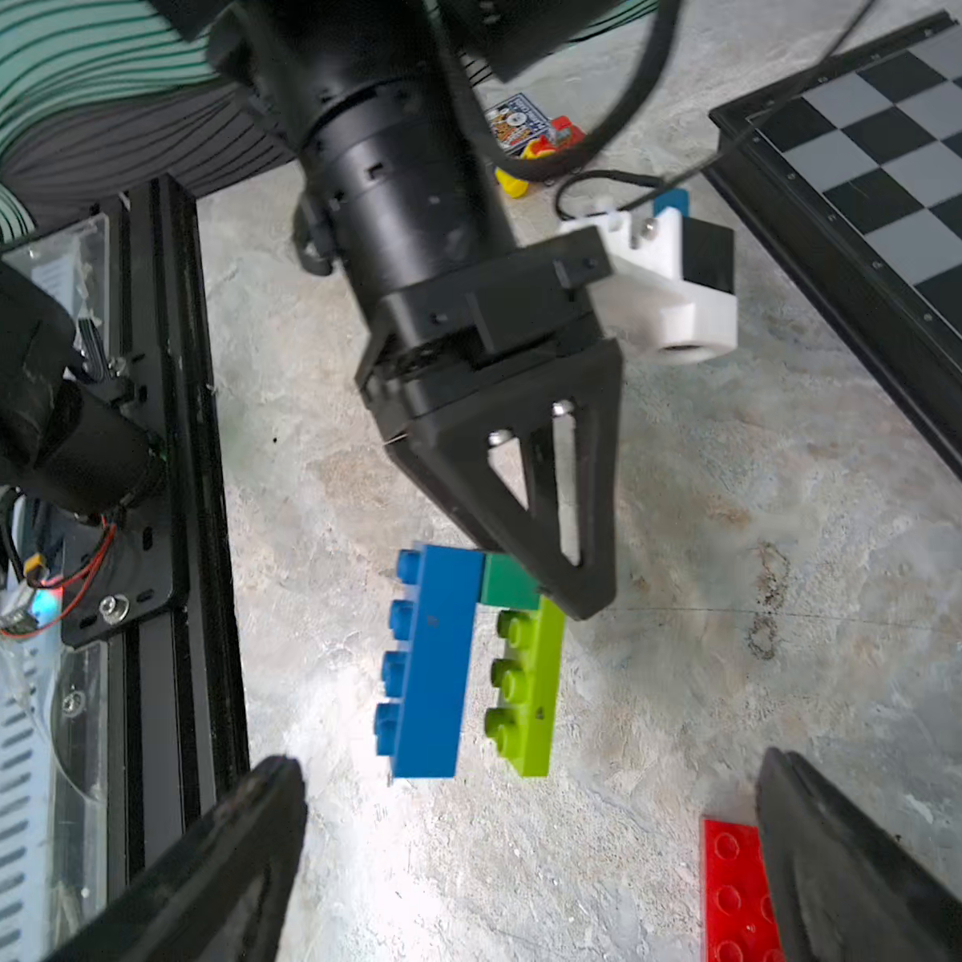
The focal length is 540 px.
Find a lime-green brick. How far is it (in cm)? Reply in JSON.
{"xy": [523, 672], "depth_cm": 17.2}
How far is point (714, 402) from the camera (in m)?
0.311
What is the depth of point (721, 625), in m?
0.262
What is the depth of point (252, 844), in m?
0.081
